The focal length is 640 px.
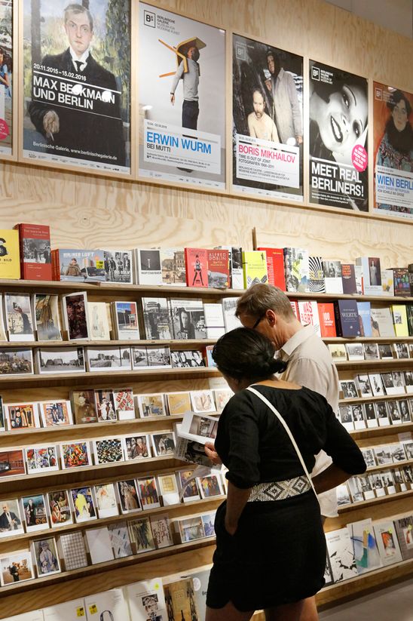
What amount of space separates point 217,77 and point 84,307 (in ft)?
6.20

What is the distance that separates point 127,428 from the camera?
3656 mm

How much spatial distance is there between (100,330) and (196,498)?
1.14 meters

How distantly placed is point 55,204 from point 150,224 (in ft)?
2.00

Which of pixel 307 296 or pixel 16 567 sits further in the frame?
pixel 307 296

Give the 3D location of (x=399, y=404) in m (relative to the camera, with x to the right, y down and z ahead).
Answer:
(1.48, 0.72, 4.92)

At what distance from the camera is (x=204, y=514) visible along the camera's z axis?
383cm

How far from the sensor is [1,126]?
335 centimetres

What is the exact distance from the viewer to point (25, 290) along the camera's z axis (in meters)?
3.32

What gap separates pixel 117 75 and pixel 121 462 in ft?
7.29

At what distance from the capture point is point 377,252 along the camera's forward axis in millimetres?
5164

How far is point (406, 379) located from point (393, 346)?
0.33m

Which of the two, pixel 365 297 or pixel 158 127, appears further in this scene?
pixel 365 297

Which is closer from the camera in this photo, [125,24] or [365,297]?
[125,24]

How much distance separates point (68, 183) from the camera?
3617 mm

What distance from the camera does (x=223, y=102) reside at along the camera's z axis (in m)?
4.26

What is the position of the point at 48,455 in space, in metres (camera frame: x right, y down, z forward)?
(-0.80, 0.73, 3.25)

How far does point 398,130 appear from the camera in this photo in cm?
539

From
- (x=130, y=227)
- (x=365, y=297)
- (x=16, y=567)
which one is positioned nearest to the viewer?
(x=16, y=567)

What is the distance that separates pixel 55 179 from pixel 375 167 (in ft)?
9.06

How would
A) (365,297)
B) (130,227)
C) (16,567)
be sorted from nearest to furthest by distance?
(16,567)
(130,227)
(365,297)

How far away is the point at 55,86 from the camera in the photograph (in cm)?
354

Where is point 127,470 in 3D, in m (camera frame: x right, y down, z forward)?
(-0.45, 0.91, 3.66)
